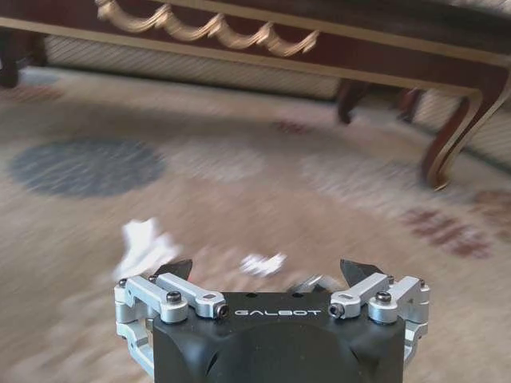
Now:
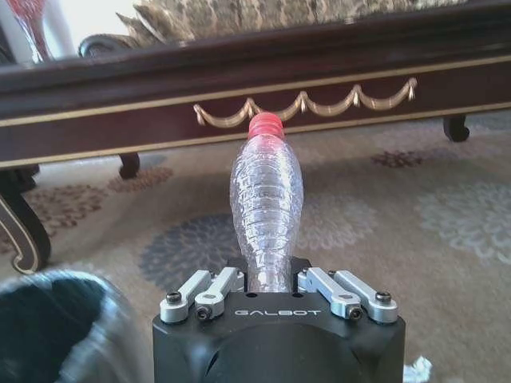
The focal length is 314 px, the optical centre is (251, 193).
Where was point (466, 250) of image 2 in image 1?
[329, 195]
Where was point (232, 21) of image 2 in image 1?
out of view
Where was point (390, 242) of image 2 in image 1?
[271, 182]
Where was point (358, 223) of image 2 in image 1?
[248, 165]
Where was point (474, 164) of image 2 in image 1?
[350, 142]
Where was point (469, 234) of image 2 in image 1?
[335, 185]
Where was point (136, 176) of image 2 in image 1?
[14, 88]
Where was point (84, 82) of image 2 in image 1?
out of view
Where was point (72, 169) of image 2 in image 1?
out of view
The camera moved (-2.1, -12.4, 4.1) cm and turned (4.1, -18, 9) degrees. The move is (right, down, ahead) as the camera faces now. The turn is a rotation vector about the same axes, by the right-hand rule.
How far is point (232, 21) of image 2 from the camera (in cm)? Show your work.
Same point in image 1: out of view, so can't triangulate
Depth ≈ 214.1 cm
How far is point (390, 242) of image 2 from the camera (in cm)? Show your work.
Same point in image 1: (271, 182)
Lens distortion: small
With the camera's turn undone = (271, 182) rotated by (-4.1, 18, -9) degrees = (375, 193)
Shift in y = 193 - 242 = -49 px
Pixels from centre = 193 - 193 = 0 px
Depth = (focal length × move down - pixels from centre × move ahead) / shift = (314 × (-12.4) - 0 × 4.1) / (-49) = (-3893.6 - 0) / (-49) = -3893.6 / (-49) = 79.5 cm
